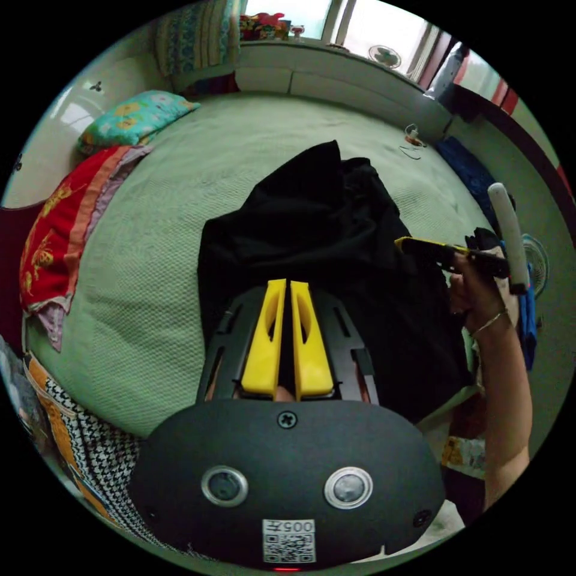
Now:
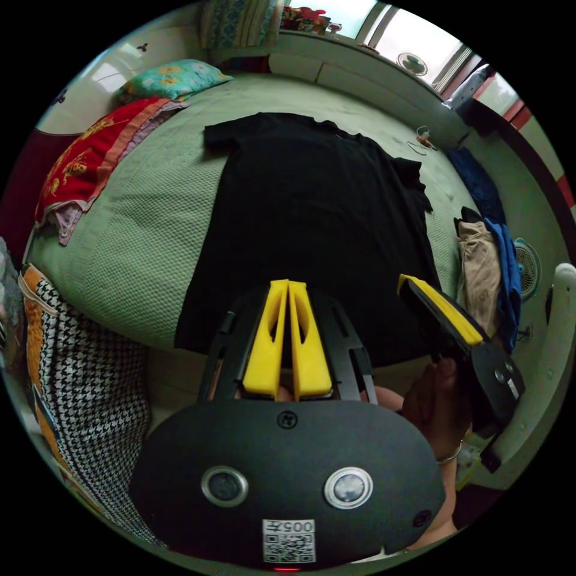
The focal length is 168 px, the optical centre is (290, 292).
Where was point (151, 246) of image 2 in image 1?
[148, 370]
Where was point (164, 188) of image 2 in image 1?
[137, 292]
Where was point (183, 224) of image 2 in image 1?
[174, 345]
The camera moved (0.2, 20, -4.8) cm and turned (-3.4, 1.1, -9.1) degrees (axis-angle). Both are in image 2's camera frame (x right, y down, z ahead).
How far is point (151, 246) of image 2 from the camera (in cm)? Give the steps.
Match in image 1: (148, 370)
Lens distortion: too large to triangulate
Depth ≈ 29.5 cm
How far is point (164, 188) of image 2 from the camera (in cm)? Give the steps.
Match in image 1: (137, 292)
Lens distortion: too large to triangulate
Depth ≈ 30.6 cm
